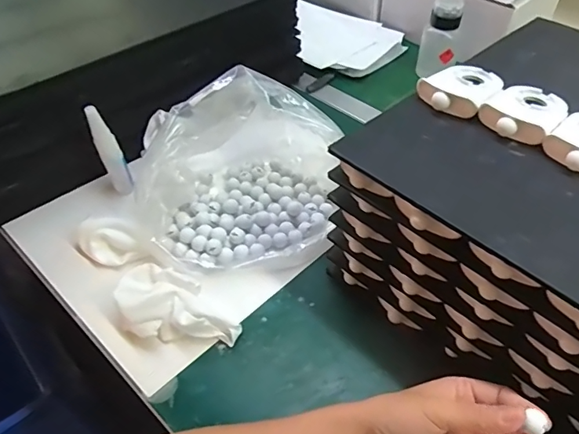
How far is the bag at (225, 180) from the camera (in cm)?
47.9
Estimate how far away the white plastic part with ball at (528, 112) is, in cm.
37.8
